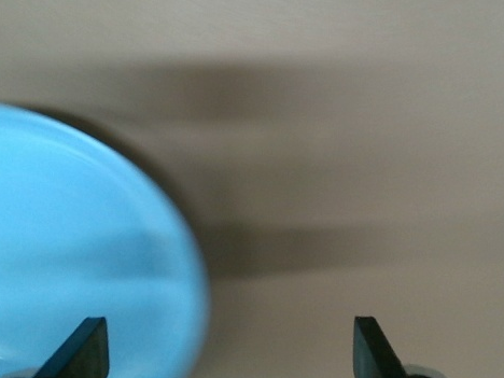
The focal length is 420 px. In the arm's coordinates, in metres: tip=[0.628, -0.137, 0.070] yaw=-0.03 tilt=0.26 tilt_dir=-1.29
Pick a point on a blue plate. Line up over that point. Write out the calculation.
Blue plate: pixel (41, 233)
Going straight down, the gripper lands at: (229, 237)
Offset right in the image ≈ -0.097 m
Offset up in the image ≈ 0.012 m
Image right, in the arm's axes = (cos(yaw), sin(yaw)) = (cos(-0.03), sin(-0.03)) = (1.000, -0.030)
Image up, in the arm's axes = (-sin(yaw), cos(yaw)) = (0.030, 1.000)
Move = offset right · image right + offset up · image up = -0.097 · (1.000, -0.030) + 0.012 · (0.030, 1.000) = (-0.097, 0.015) m
New position = tip + move = (0.628, -0.137) + (-0.097, 0.015) = (0.531, -0.122) m
Distance to move = √((-0.097)² + 0.015²) = 0.098 m
Lined up before moving (within 0.02 m)? 0.098 ≥ 0.02, so no
